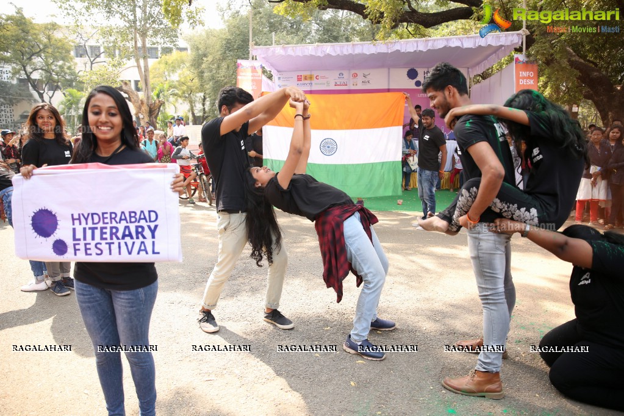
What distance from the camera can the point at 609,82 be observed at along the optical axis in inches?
435

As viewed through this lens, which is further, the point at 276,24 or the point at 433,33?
the point at 276,24

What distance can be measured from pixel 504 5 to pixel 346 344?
1068 cm

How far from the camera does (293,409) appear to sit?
2846mm

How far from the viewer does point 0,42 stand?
3238 centimetres

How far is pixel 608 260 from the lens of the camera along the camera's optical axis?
269cm

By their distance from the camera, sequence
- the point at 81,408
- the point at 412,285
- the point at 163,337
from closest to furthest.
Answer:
the point at 81,408 < the point at 163,337 < the point at 412,285

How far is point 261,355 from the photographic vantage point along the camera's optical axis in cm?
353

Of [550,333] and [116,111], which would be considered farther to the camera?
[550,333]

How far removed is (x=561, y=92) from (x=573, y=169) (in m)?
12.6

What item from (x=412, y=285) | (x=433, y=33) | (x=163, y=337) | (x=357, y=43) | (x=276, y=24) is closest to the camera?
(x=163, y=337)

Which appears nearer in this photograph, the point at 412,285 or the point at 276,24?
the point at 412,285

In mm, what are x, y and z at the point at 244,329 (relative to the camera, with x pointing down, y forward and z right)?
(1052, 3979, -583)

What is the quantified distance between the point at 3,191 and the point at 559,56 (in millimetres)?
10767

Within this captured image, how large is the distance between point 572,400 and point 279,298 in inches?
90.4

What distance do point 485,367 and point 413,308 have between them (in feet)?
4.73

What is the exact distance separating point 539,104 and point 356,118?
653 cm

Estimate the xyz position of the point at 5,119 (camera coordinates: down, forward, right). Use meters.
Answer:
(-7.64, 39.69, -26.53)

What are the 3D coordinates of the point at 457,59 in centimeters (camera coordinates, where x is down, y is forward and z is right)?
(-452, 1395, 442)

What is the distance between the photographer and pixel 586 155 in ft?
8.95

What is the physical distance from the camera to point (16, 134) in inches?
461

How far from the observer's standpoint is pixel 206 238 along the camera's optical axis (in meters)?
7.34

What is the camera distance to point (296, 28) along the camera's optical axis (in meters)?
28.4
